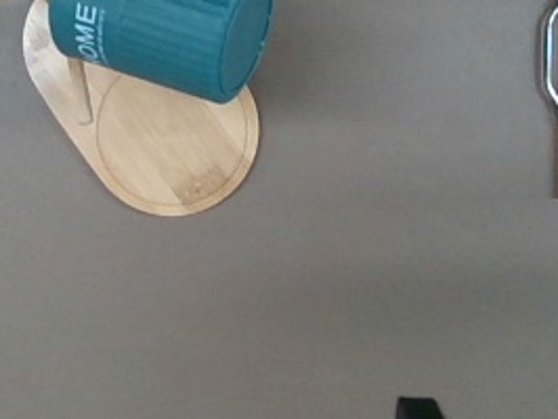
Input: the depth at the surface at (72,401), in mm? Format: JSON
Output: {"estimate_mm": 666}
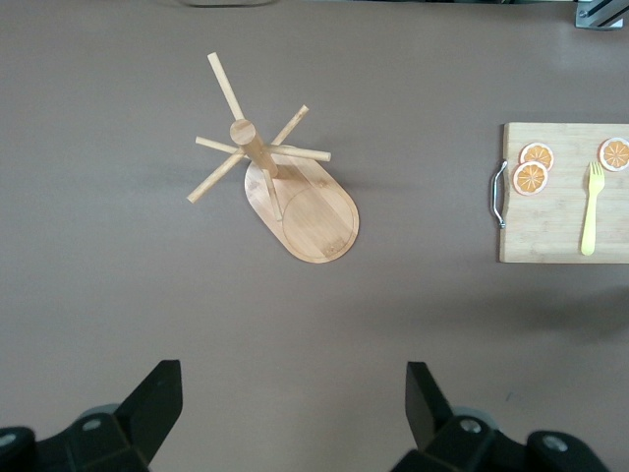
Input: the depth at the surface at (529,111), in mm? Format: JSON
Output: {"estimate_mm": 652}
